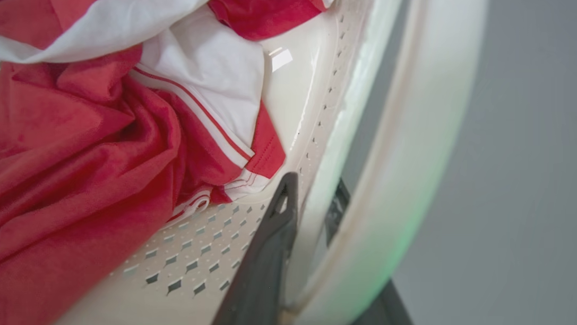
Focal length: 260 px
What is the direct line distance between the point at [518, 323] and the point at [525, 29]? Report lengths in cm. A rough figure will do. 39 cm
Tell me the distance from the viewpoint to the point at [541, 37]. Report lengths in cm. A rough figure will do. 32 cm
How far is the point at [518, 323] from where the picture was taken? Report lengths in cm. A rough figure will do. 30 cm
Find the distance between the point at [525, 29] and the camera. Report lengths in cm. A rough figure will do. 32 cm
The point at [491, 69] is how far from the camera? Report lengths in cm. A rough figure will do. 33 cm
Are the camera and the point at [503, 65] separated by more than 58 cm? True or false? false
